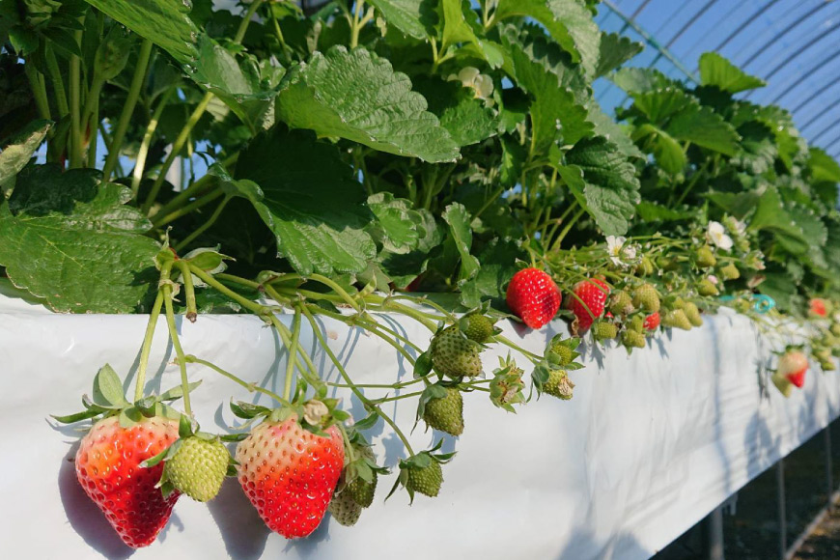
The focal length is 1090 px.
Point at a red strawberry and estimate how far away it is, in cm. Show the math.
Pixel: (127, 475)
Edge pixels: (116, 416), (139, 546)
Apparent span = √((139 − 116)² + (546 − 416)²) = 132 px
Real span ≈ 4.4 cm
Depth = focal length × real span ÷ apparent span = 1090 × 4.4 ÷ 132 = 36.3 cm
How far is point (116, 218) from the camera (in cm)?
47.2
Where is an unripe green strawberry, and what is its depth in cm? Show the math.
Pixel: (198, 467)
Edge pixels: (183, 492), (216, 437)
Apparent span = √((216 − 183)² + (492 − 437)²) = 64 px
Real span ≈ 2.1 cm
Depth = focal length × real span ÷ apparent span = 1090 × 2.1 ÷ 64 = 35.8 cm
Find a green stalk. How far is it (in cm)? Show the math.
Pixel: (351, 384)
Edge pixels: (303, 307), (411, 454)
Apparent span = √((411 − 303)² + (454 − 307)²) = 182 px
Real span ≈ 7.0 cm
Depth = focal length × real span ÷ apparent span = 1090 × 7.0 ÷ 182 = 41.9 cm
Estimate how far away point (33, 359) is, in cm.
36.6
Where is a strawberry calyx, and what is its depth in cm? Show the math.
Pixel: (120, 405)
Edge pixels: (52, 416), (199, 383)
Apparent span = √((199 − 52)² + (416 − 383)²) = 151 px
Real span ≈ 5.1 cm
Depth = focal length × real span ÷ apparent span = 1090 × 5.1 ÷ 151 = 36.8 cm
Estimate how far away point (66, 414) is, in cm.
37.6
